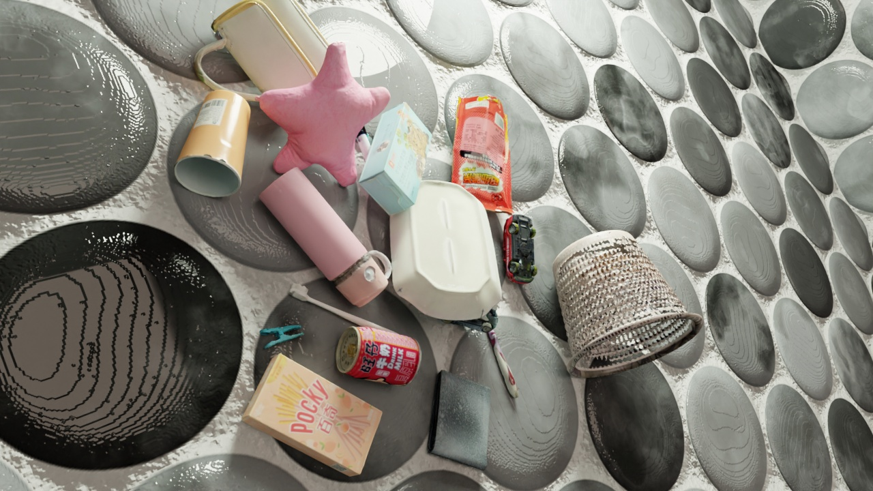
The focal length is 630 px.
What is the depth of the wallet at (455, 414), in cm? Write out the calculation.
Edge pixels: (467, 379), (456, 462)
True size ≈ 11.8 cm
Size in the image = √((467 − 456)² + (462 − 379)²) = 84 px
Depth = focal length × true size / size in the image = 630 × 11.8 / 84 = 88.5 cm
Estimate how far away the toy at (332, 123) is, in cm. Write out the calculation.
Edge pixels: (340, 42), (340, 185)
True size ≈ 19.6 cm
Size in the image = 185 − 42 = 143 px
Depth = focal length × true size / size in the image = 630 × 19.6 / 143 = 86.3 cm
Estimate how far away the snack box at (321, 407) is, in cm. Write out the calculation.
Edge pixels: (258, 384), (371, 445)
True size ≈ 15.5 cm
Size in the image = √((371 − 258)² + (445 − 384)²) = 128 px
Depth = focal length × true size / size in the image = 630 × 15.5 / 128 = 76.3 cm
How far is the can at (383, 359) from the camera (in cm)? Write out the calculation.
Edge pixels: (336, 347), (419, 364)
True size ≈ 11.0 cm
Size in the image = √((419 − 336)² + (364 − 347)²) = 85 px
Depth = focal length × true size / size in the image = 630 × 11.0 / 85 = 81.5 cm
